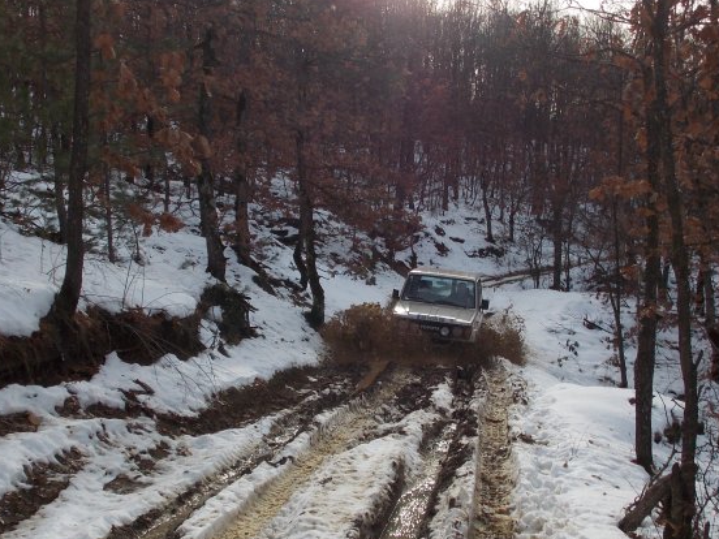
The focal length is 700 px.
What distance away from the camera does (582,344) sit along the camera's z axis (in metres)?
22.4

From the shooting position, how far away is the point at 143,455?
24.6 feet

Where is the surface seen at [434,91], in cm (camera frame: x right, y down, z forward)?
(471, -1094, 4444)

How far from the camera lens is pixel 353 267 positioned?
80.3 feet

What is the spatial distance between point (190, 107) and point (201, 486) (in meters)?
9.10

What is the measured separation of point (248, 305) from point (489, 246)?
98.2ft

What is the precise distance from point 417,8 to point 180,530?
5649cm

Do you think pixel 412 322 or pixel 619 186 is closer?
pixel 619 186

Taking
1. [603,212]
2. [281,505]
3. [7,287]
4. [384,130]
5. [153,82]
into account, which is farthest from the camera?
[384,130]

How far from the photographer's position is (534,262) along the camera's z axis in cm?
3728

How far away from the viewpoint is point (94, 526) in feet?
18.5

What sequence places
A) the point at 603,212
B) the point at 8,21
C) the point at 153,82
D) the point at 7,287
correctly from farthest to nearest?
the point at 603,212
the point at 153,82
the point at 8,21
the point at 7,287

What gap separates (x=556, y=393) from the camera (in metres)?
12.4

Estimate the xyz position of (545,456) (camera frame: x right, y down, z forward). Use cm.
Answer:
(234, 236, 856)

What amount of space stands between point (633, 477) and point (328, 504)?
4061mm

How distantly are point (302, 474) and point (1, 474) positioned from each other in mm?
2836

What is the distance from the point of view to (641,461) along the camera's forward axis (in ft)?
29.0

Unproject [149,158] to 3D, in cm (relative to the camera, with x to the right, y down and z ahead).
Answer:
(-335, -175, 1147)

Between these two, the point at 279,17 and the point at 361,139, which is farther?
the point at 361,139

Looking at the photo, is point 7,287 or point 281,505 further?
point 7,287

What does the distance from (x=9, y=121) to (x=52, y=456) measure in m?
6.91

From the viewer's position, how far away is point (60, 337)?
878 cm

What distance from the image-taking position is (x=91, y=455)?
7228 millimetres
